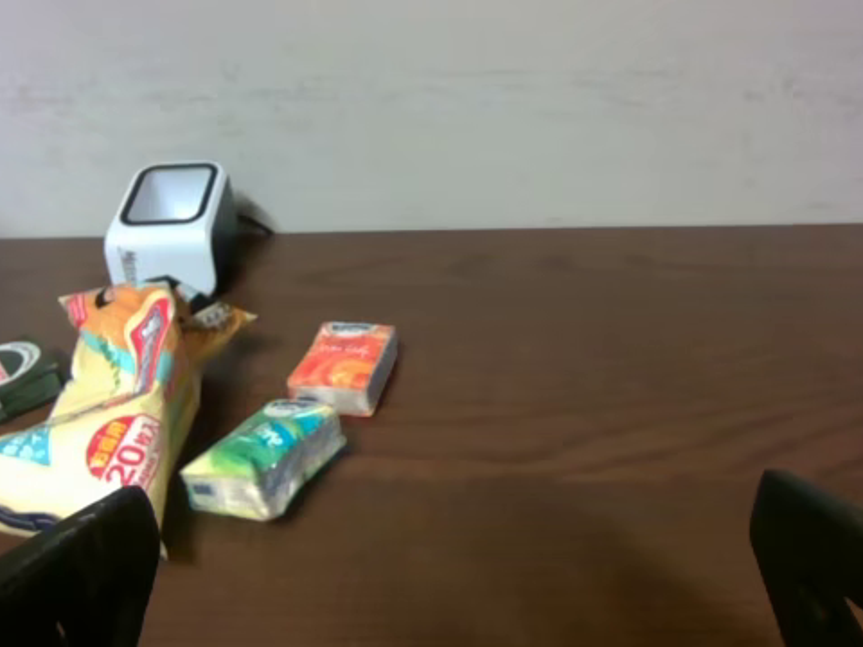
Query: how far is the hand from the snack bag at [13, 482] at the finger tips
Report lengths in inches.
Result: approx. 10.1 inches
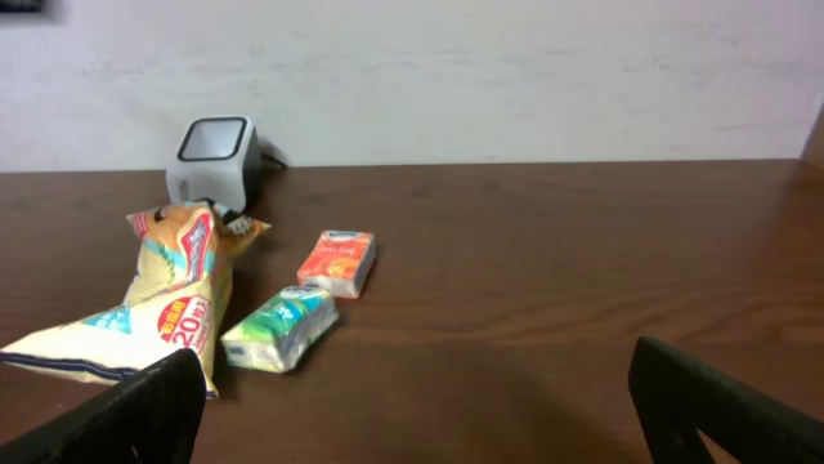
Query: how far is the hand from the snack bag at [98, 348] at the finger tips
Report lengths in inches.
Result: approx. 10.1 inches
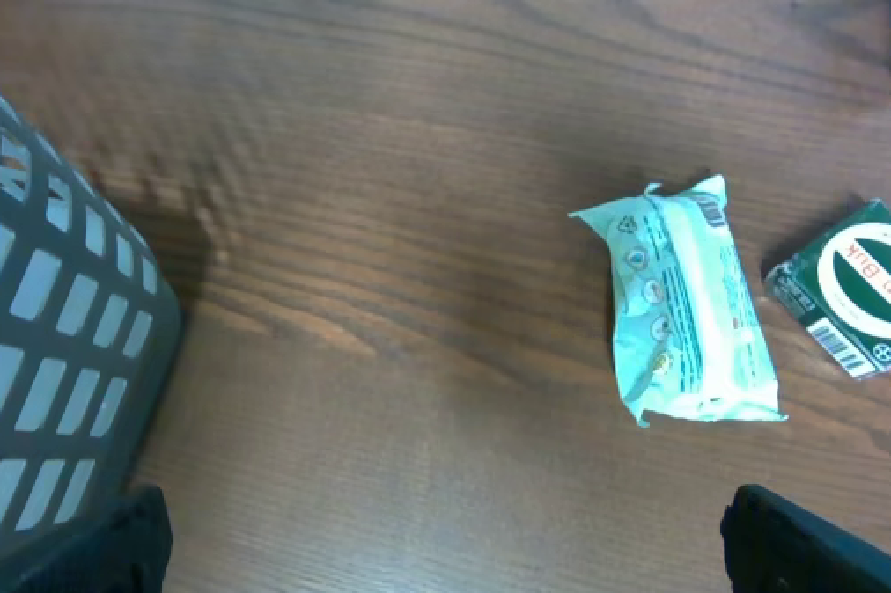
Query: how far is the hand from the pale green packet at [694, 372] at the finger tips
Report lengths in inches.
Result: approx. 7.4 inches
